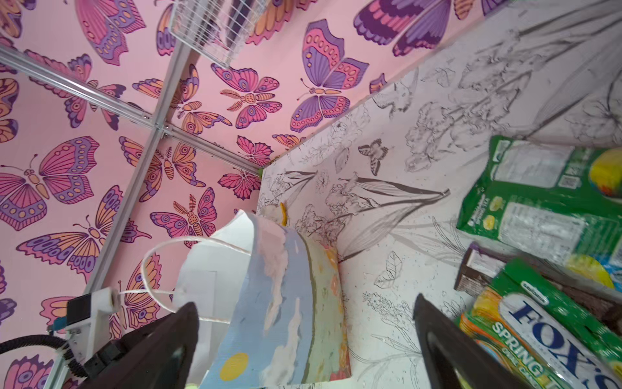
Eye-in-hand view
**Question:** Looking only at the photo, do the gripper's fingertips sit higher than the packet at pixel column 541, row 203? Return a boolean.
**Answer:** False.

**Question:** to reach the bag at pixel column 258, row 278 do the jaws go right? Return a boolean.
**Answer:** False

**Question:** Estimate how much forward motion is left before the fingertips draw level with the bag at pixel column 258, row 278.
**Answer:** I'd say 0.124m.

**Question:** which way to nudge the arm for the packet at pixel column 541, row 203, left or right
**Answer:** Right.

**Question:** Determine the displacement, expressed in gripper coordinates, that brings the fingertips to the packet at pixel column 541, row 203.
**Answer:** It's 0.261m to the right, 0.033m down and 0.144m forward in the gripper's frame.

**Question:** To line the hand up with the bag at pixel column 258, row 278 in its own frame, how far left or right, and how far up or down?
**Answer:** To line the gripper up with the bag at pixel column 258, row 278 in its own frame, it should move 0.053m to the left and 0.116m down.

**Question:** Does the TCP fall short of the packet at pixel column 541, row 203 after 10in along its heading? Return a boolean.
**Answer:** False

